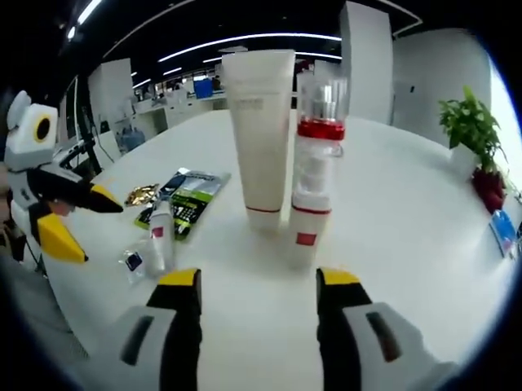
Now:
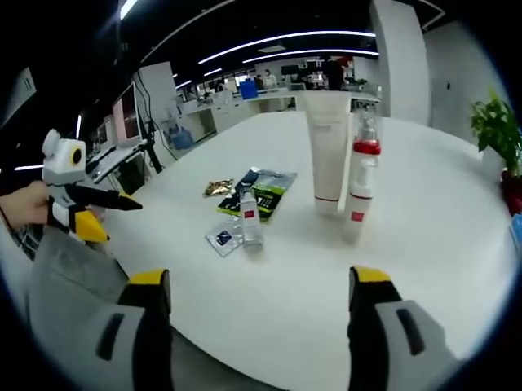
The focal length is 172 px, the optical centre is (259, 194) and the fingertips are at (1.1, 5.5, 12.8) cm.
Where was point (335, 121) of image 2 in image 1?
[269, 92]
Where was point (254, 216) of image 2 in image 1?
[163, 235]
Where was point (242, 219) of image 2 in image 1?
[150, 239]
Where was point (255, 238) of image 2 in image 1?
[165, 266]
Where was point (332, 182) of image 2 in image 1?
[268, 184]
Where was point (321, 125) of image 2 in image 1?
[248, 100]
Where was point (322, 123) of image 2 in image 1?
[249, 96]
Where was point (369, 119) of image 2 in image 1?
[323, 85]
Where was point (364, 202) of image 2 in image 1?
[317, 217]
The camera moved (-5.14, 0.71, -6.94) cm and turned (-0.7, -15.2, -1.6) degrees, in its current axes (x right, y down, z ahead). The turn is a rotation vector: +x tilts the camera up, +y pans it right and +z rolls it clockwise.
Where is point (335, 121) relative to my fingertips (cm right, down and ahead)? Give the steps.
In image 1: (269, 92)
Lens distortion: large, but it mostly cancels out here
With the camera's turn undone = (269, 92) rotated by (0.7, 15.2, 1.6) degrees = (320, 84)
Shift in y = 84 − 121 = -37 px
Pixels from centre = 84 − 194 = -110 px
Depth = (focal length × move down − pixels from centre × move ahead) / shift = (172 × 0.71 − (-110) × (-6.94)) / (-37) = (122.12 − 763.4) / (-37) = -641.28 / (-37) = 17.3 cm
Right of the camera ≈ 8.9 cm
Down from the camera ≈ -8.5 cm
Offset = (right, down, depth) − fingertips = (8.9, -8.5, 17.3) − (1.1, 5.5, 12.8) = (7.8, -14.0, 4.5) cm
Between the fingers? no
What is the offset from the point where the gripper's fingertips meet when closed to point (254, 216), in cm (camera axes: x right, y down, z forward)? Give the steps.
In image 1: (163, 235)
Lens distortion: too large to triangulate
Estimated depth ≈ 25.0 cm
Right of the camera = (x − centre x) × depth / focal length = (254 − 259) × 25.0 / 172 = -0.7 cm
Down from the camera = (y − centre y) × depth / focal length = (216 − 194) × 25.0 / 172 = 3.2 cm
Offset = (right, down, depth) − fingertips = (-0.7, 3.2, 25.0) − (1.1, 5.5, 12.8) = (-1.8, -2.3, 12.2) cm
Between the fingers? no
